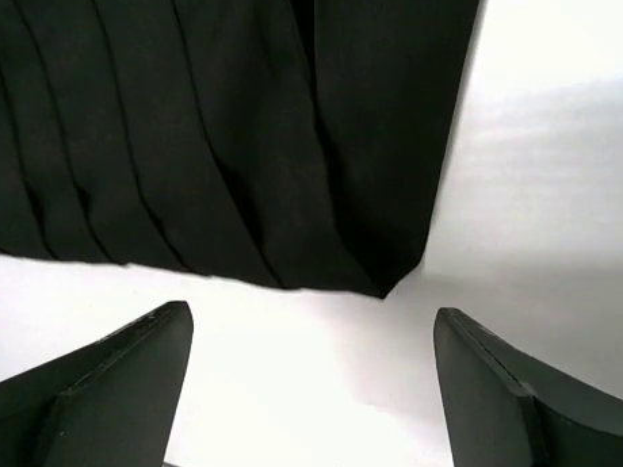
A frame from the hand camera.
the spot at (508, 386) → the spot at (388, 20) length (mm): 115
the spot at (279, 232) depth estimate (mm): 209
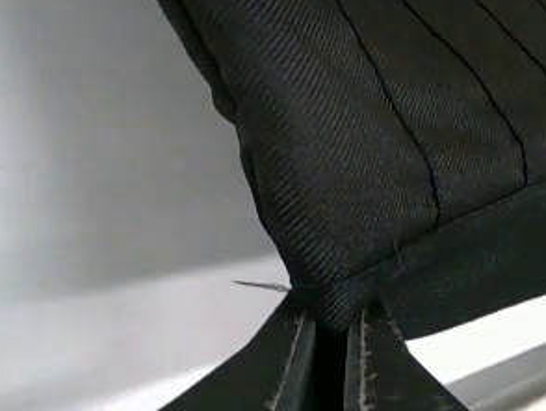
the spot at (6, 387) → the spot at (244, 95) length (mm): 147
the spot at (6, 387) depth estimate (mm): 241
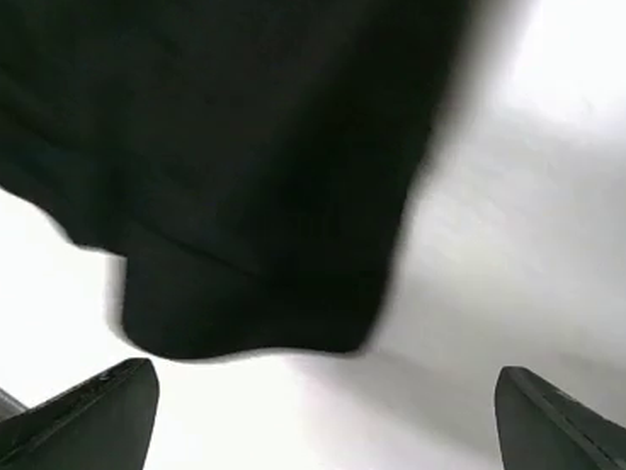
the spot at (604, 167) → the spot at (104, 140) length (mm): 168
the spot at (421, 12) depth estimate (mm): 159
